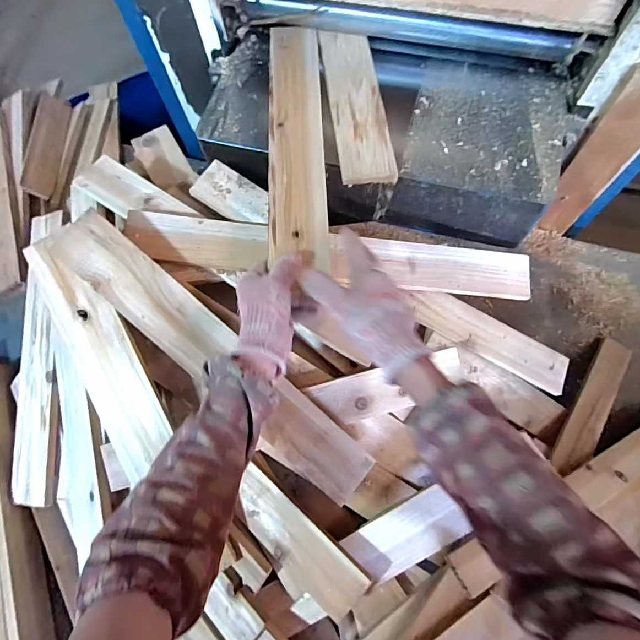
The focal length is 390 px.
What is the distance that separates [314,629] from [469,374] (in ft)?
1.451

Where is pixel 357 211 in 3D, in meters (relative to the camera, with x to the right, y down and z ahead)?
(0.059, -0.172, 0.629)

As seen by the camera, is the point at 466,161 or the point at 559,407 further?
the point at 559,407

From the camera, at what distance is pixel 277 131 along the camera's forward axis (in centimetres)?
56.6

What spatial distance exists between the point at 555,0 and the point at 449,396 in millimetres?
517

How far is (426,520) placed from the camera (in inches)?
20.46

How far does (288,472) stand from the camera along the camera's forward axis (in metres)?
0.572

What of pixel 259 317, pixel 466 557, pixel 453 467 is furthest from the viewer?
pixel 466 557

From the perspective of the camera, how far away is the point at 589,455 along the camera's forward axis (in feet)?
1.928

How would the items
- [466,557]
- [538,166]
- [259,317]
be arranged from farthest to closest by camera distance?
[538,166]
[466,557]
[259,317]

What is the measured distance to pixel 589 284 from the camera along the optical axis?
76.2 centimetres

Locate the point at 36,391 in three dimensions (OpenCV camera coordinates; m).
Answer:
(-0.466, 0.117, 0.648)

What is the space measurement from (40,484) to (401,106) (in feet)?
2.654

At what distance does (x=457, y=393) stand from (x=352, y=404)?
0.711 ft

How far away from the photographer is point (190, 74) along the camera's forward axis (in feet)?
2.328

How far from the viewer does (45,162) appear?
0.842 meters

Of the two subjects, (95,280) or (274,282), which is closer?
(274,282)

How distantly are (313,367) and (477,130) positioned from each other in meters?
0.422

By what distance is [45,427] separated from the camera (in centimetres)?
63.2

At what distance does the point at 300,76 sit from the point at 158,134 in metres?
0.277

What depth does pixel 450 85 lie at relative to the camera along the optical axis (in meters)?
0.619

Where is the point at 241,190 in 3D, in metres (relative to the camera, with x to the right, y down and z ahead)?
(-0.120, -0.198, 0.602)

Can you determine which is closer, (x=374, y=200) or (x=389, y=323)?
(x=389, y=323)
